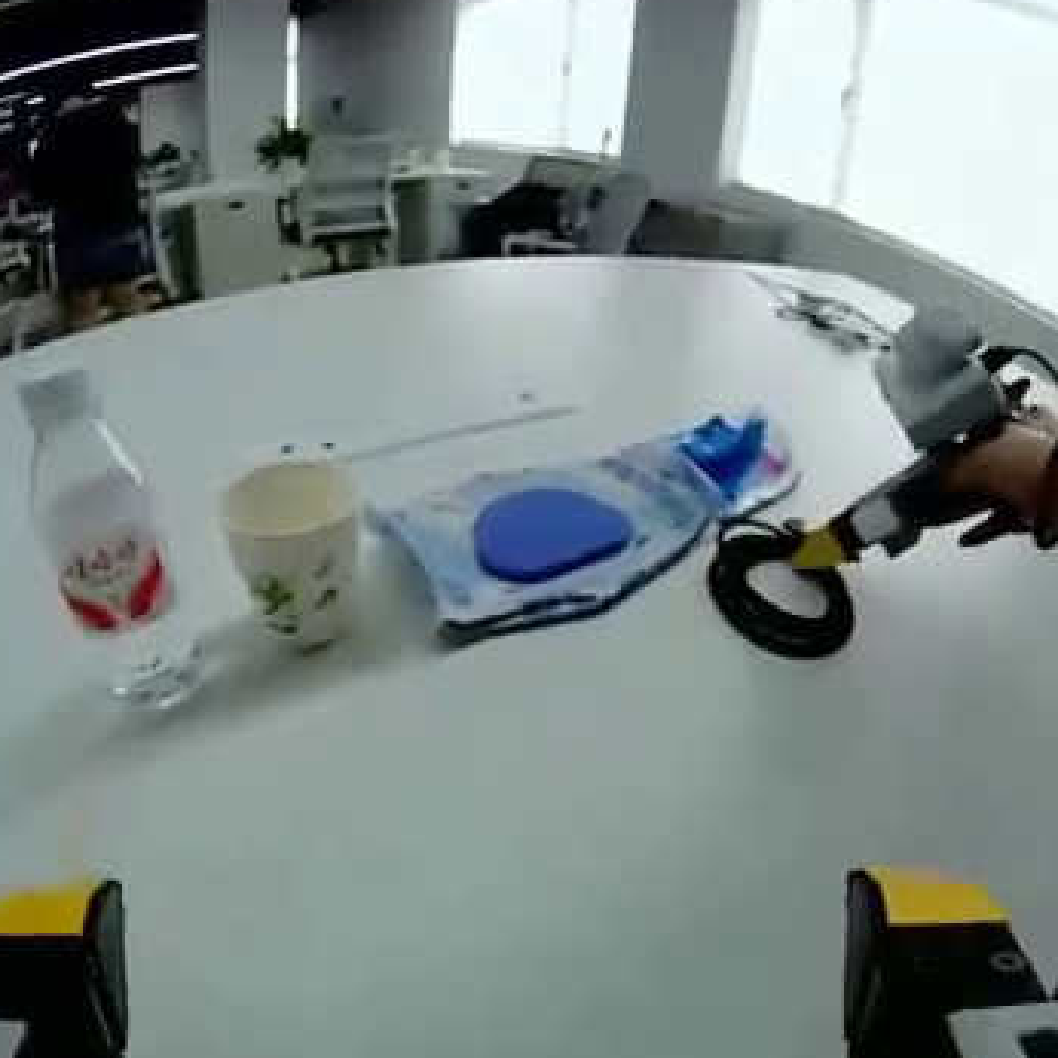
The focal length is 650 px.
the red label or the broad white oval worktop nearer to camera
The red label.
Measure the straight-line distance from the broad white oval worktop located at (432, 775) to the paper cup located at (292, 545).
0.120 metres.
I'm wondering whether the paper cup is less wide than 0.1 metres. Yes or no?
Yes.
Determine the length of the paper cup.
0.095 metres.
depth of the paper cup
0.283 metres.
